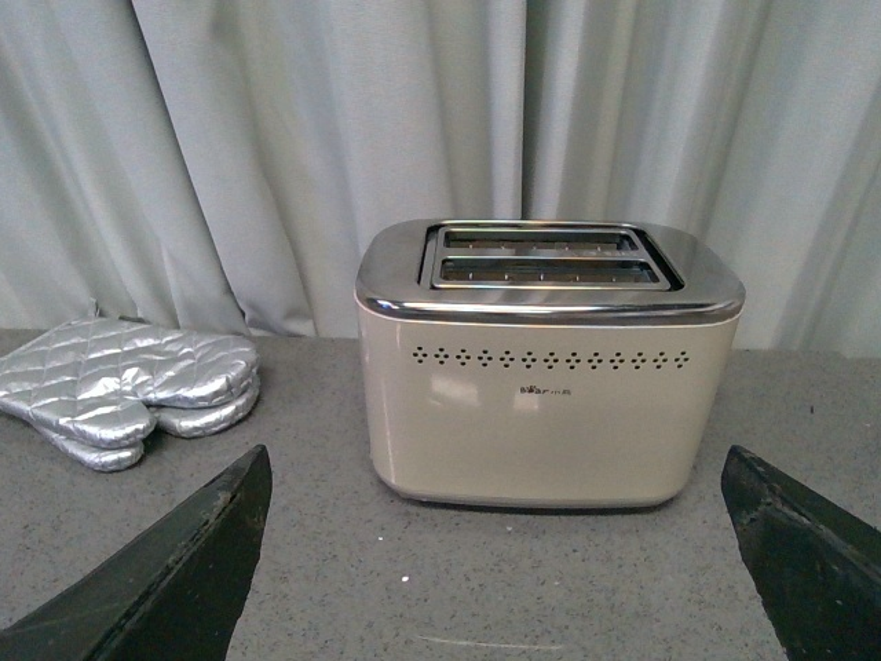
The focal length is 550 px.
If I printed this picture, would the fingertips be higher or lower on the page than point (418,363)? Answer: lower
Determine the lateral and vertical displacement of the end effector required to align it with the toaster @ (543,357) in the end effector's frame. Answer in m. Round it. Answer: right by 0.05 m, down by 0.11 m
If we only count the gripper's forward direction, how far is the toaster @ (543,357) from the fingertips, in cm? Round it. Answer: 21 cm
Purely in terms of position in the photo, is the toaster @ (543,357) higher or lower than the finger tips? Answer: higher
